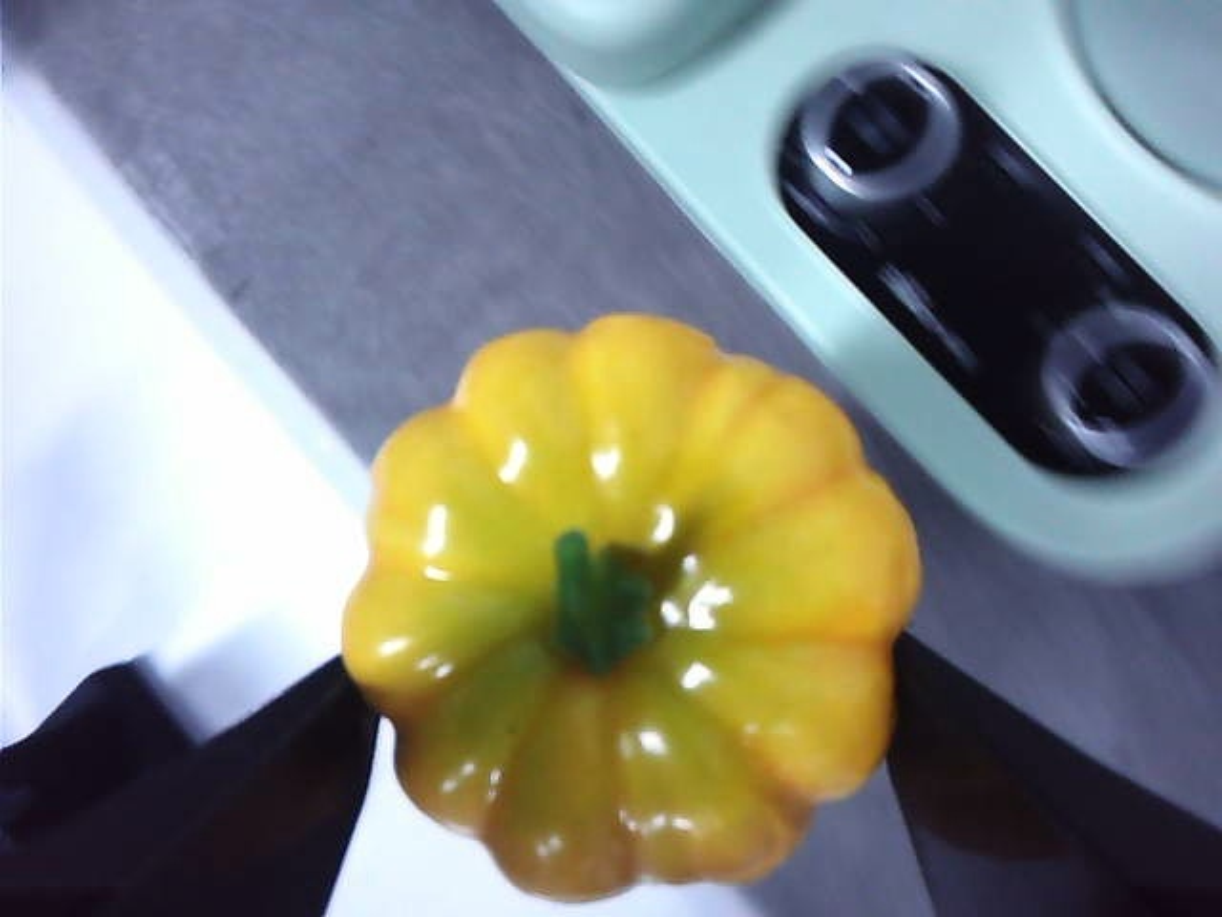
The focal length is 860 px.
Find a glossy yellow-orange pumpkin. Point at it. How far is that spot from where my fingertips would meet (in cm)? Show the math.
Where the fingertips would meet: pixel (633, 662), depth ≈ 12.3 cm
Glossy yellow-orange pumpkin: pixel (631, 606), depth ≈ 10.3 cm
Forward = object depth - fingertip depth = 10.3 - 12.3 = -2.0 cm
Right of the fingertips ≈ 0.0 cm
Down from the fingertips ≈ -1.1 cm
Total distance = sqrt(forward^2 + right^2 + down^2) = sqrt((-2.0)^2 + 0.0^2 + (-1.1)^2) = 2.3 cm
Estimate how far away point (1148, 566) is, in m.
0.216
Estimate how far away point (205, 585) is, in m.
0.335
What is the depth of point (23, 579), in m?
0.352
